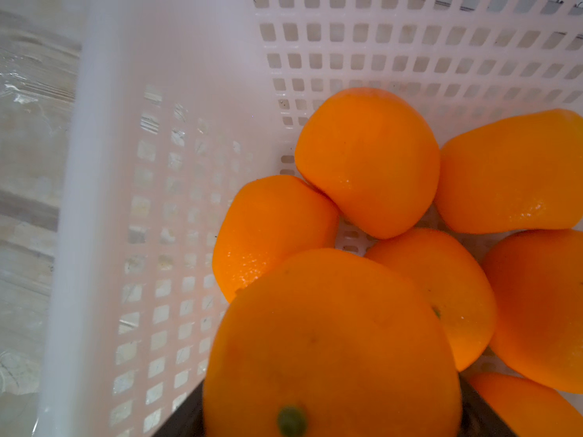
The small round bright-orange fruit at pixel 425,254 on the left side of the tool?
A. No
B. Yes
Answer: A
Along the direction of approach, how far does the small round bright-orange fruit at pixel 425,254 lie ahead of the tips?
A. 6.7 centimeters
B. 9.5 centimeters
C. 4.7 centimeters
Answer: C
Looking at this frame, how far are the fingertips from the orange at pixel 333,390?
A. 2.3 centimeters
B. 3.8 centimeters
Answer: B
